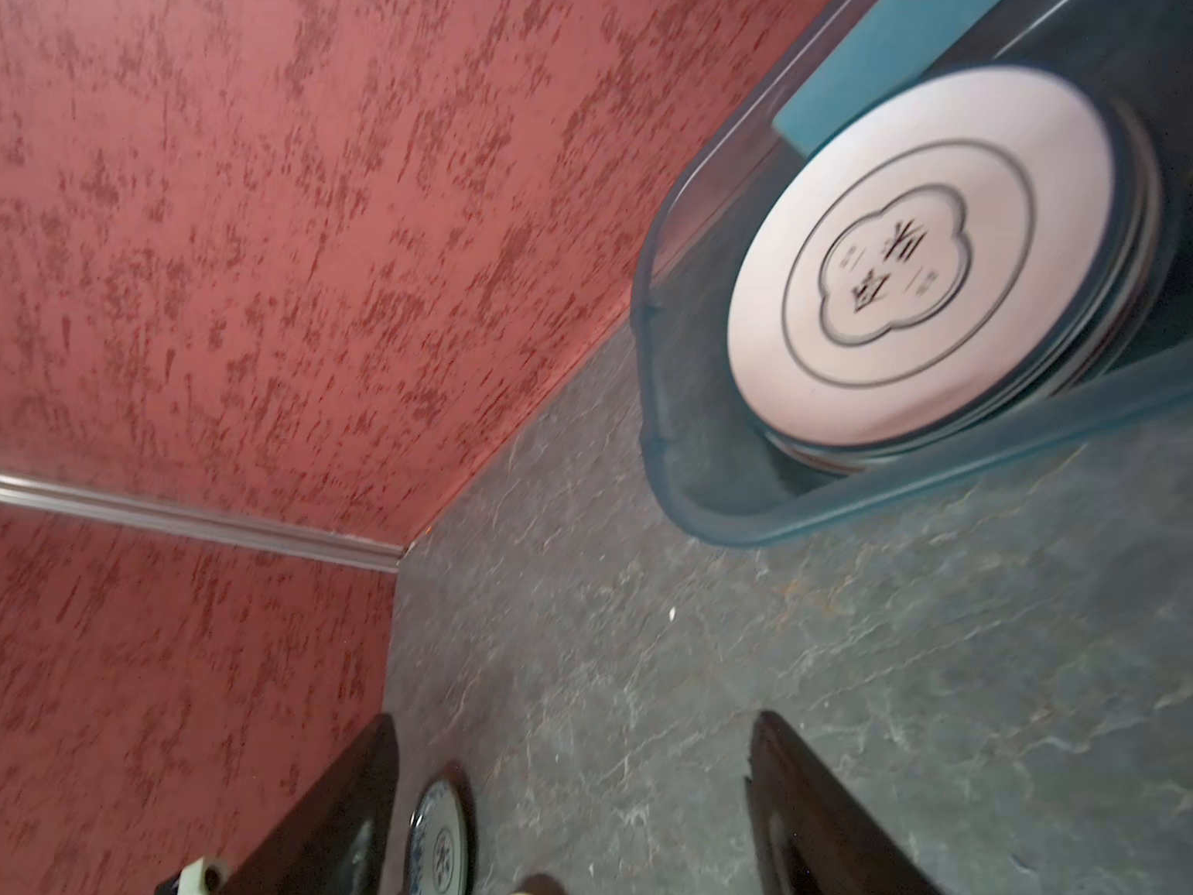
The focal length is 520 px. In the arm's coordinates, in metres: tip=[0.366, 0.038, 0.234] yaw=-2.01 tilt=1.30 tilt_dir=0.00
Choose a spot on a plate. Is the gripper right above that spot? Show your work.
Plate: pixel (938, 245)
Where the gripper would land: (1045, 780)
Offset right in the picture ~ 0.060 m, ignoring height (the point only appears left of the landing spot because of the viewpoint)
Offset up in the picture ~ 0.203 m
Picture right, in the arm's axes = (cos(yaw), sin(yaw)) = (cos(-2.01), sin(-2.01)) = (-0.425, -0.905)
Picture up, in the arm's axes = (-sin(yaw), cos(yaw)) = (0.905, -0.425)
Move = offset right * picture right + offset up * picture up = 0.060 * (-0.425, -0.905) + 0.203 * (0.905, -0.425) = (0.158, -0.141) m
New position = tip + move = (0.366, 0.038) + (0.158, -0.141) = (0.524, -0.103) m
Distance to move = sqrt(0.158**2 + (-0.141)**2) = 0.212 m
Lined up (within 0.02 m)? 0.212 >= 0.02, so no
